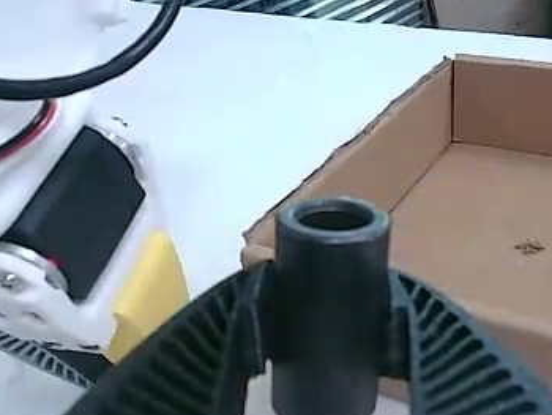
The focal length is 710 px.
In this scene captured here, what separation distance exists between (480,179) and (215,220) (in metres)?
0.11

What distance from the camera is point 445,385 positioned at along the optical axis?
94 mm

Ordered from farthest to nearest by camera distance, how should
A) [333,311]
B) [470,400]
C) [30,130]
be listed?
1. [30,130]
2. [333,311]
3. [470,400]

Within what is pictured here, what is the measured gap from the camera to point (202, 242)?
290mm

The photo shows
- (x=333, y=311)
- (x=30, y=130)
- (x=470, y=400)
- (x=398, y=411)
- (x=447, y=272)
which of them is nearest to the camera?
(x=470, y=400)

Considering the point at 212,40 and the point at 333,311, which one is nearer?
the point at 333,311

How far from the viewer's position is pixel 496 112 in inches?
11.65

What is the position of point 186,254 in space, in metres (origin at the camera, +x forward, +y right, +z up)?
(0.284, -0.034, -0.018)

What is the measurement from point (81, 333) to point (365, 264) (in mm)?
84

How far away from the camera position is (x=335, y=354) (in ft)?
0.38

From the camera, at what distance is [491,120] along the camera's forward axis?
299 mm

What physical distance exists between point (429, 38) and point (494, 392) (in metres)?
0.39

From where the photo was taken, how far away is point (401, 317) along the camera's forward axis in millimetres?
113

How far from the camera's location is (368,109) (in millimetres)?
372

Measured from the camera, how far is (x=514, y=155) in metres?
0.30

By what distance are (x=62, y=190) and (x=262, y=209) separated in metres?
0.14

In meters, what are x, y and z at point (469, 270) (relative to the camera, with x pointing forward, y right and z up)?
(0.242, 0.067, -0.022)

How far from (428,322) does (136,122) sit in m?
0.32

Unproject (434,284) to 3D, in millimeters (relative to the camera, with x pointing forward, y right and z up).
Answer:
(239, 54, -27)

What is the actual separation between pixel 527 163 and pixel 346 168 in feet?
0.31

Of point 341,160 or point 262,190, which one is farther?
point 262,190

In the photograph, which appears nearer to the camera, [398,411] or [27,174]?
[27,174]

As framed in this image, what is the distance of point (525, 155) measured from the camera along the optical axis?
29.7 centimetres
